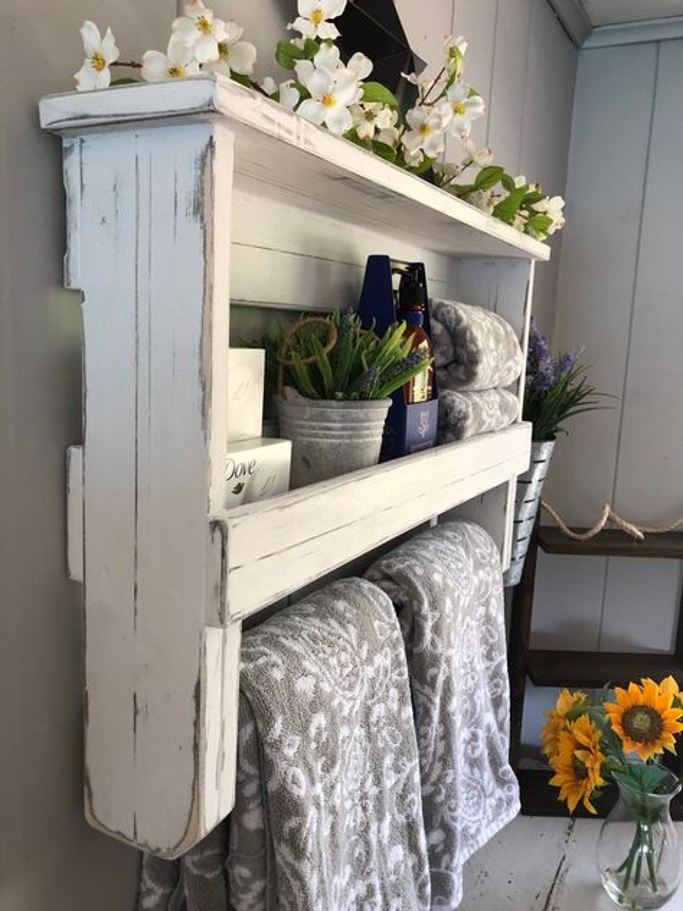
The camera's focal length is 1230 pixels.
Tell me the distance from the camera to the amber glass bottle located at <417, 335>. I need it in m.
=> 1.35 meters
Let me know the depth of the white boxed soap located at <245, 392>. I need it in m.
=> 1.15 meters
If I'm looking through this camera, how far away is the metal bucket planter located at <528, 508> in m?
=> 1.94 meters
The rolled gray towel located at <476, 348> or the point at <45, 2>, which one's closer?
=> the point at <45, 2>
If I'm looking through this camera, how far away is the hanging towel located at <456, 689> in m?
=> 1.46 meters
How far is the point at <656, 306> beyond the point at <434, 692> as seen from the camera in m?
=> 0.92 meters
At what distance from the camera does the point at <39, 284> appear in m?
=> 1.05 meters
